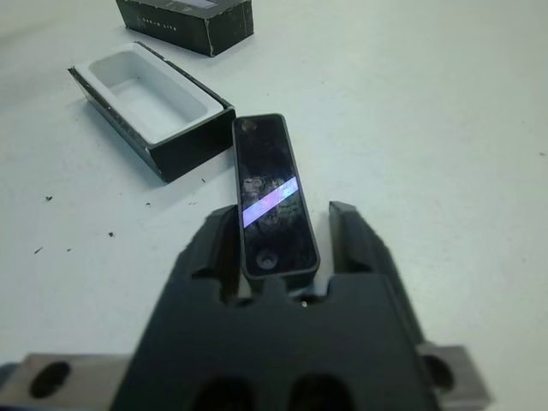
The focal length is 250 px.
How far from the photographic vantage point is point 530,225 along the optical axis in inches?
4.52

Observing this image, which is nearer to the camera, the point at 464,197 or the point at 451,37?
the point at 464,197

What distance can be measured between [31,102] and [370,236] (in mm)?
235

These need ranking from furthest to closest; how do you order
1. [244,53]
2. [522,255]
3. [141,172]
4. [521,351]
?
[244,53]
[141,172]
[522,255]
[521,351]

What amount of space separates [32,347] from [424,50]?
30.1cm

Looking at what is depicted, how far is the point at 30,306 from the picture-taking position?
0.09 m

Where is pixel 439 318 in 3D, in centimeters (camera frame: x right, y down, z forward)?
(5.7, 3.6, 9.3)

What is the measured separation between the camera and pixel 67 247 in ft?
0.36

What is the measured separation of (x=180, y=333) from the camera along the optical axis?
5.2 cm

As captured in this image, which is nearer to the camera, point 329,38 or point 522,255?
point 522,255

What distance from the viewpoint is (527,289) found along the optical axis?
3.87 inches

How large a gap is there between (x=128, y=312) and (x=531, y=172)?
0.667ft

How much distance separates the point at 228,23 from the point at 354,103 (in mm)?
120

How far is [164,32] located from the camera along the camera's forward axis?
0.21 m

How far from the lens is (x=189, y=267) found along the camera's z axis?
2.88 inches

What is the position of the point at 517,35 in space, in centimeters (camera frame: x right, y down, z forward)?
(22.1, -17.4, 22.7)

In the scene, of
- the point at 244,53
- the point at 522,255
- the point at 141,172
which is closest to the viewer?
the point at 522,255

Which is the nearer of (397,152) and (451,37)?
(397,152)

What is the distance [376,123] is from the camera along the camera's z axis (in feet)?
0.51

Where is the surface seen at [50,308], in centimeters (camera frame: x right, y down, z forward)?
(-8.8, 3.4, 9.4)

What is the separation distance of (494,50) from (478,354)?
25.1 cm

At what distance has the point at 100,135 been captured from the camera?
0.15 metres

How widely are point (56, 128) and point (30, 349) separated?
13.1 centimetres
